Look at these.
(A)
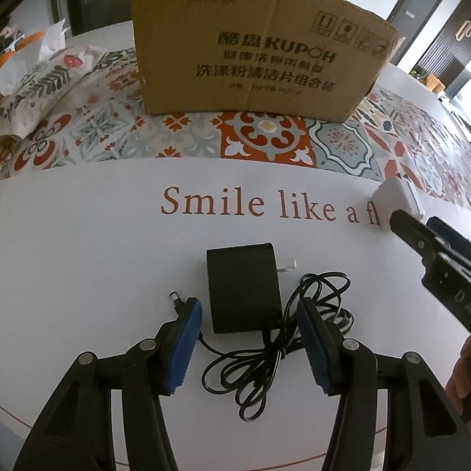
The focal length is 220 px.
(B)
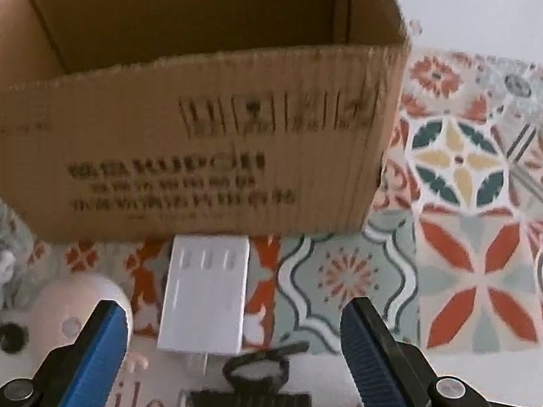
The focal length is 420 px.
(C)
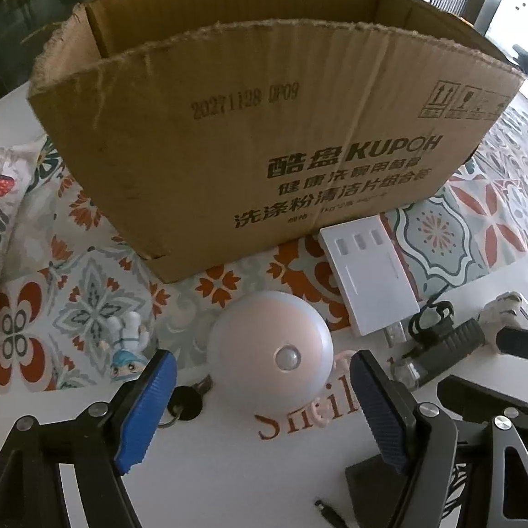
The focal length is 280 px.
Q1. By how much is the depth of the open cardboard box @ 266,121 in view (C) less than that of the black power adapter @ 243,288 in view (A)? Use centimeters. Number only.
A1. 4.8

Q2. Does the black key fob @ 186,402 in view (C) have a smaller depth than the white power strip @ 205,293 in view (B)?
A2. Yes.

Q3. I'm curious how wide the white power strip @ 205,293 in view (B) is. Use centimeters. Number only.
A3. 4.9

